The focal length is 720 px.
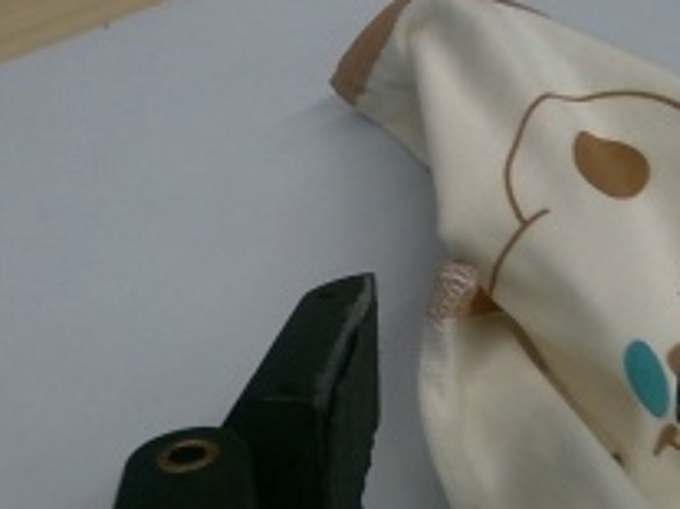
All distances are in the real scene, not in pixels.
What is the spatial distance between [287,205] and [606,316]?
123mm

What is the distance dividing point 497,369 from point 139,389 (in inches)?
3.88

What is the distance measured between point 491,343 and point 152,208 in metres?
0.129

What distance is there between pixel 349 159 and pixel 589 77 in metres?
0.097

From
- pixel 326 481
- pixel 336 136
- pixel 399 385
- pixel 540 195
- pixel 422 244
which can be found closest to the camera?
pixel 326 481

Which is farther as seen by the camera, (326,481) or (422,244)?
(422,244)

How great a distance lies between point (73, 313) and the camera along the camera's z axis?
0.712 ft

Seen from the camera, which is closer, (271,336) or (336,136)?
(271,336)

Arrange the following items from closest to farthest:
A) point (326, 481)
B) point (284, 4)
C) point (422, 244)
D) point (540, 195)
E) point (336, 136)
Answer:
point (326, 481), point (540, 195), point (422, 244), point (336, 136), point (284, 4)

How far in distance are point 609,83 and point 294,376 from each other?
126mm

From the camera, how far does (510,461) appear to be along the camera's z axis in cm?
14.4

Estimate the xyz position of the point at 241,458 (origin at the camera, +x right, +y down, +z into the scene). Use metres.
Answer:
(-0.009, 0.020, 0.071)

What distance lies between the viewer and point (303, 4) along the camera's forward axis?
304 mm

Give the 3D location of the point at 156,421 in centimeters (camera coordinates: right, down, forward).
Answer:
(-4.6, 4.3, 19.3)

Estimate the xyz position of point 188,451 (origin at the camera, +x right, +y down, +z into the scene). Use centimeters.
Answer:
(-1.5, 2.0, 7.4)

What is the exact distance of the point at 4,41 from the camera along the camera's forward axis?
1.095ft

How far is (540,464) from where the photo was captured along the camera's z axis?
0.140 metres

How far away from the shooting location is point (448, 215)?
0.534ft

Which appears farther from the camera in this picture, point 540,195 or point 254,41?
point 254,41

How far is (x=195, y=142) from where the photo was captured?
25.8 centimetres

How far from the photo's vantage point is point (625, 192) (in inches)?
6.05

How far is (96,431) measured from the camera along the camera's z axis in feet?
0.633
